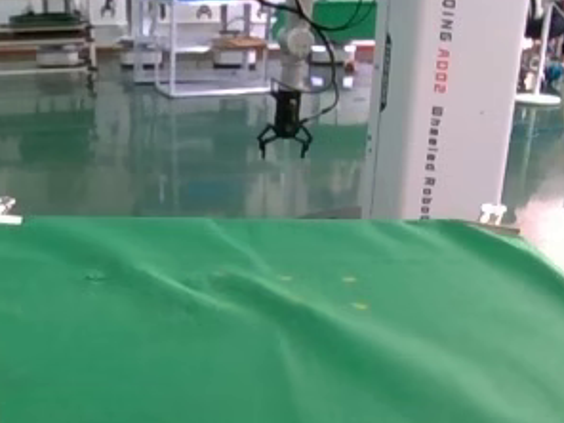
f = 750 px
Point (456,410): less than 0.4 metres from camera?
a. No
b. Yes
a.
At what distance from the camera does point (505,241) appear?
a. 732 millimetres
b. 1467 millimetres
a.
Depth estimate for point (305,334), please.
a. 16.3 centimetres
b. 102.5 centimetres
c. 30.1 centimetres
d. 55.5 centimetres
d.
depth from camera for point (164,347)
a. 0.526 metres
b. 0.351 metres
a.
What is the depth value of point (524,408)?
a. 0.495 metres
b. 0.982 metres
a.
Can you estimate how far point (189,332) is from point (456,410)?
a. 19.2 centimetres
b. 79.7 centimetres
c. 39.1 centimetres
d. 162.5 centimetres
a.
